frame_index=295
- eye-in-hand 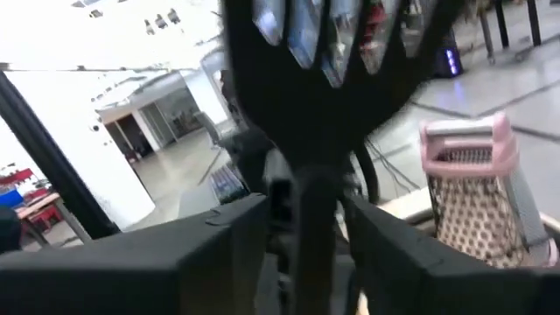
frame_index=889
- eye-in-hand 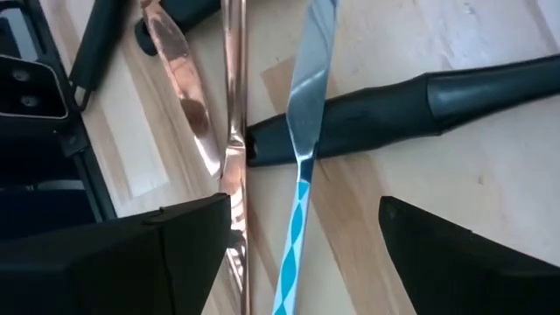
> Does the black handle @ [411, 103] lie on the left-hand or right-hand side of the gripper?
Right
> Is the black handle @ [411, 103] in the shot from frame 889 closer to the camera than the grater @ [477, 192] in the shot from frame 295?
Yes
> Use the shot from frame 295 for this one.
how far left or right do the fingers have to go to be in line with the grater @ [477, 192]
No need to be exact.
Right: 27 centimeters
